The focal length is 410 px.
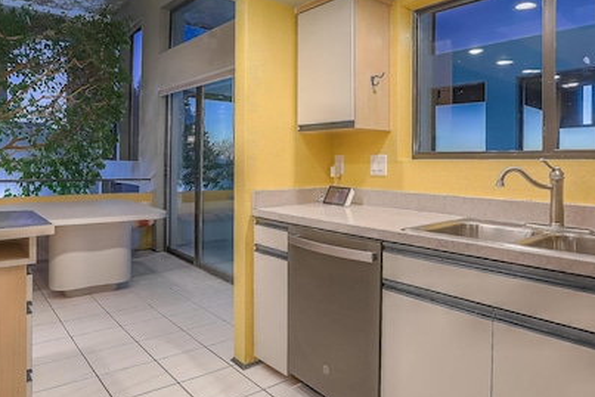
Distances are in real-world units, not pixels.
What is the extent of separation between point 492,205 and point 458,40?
3.49 feet

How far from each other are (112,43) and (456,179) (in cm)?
512

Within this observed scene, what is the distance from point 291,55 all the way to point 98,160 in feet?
13.0

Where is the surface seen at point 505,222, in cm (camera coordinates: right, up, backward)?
(103, -11, -202)

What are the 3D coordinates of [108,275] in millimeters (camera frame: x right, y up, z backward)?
(-1784, -708, -3957)

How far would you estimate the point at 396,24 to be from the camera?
8.13ft

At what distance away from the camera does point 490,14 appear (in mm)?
2279

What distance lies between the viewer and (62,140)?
17.2ft

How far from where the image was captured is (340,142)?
2.87 meters

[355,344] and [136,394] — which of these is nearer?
[355,344]

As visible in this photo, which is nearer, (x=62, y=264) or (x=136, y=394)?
(x=136, y=394)

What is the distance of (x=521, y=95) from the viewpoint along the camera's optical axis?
84.8 inches

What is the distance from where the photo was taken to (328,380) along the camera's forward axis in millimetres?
2091

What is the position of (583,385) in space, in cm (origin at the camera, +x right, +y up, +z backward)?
(83, -54, -123)

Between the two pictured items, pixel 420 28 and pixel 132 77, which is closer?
pixel 420 28

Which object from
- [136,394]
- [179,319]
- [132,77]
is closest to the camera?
[136,394]

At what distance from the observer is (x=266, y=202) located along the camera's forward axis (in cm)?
256

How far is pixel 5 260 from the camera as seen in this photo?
1694mm

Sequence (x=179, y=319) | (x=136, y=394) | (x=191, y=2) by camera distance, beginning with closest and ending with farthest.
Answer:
(x=136, y=394), (x=179, y=319), (x=191, y=2)

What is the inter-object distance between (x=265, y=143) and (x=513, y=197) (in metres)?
1.42

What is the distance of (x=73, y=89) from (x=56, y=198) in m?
1.53

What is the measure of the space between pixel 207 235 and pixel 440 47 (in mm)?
3267

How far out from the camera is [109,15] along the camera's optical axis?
555 centimetres
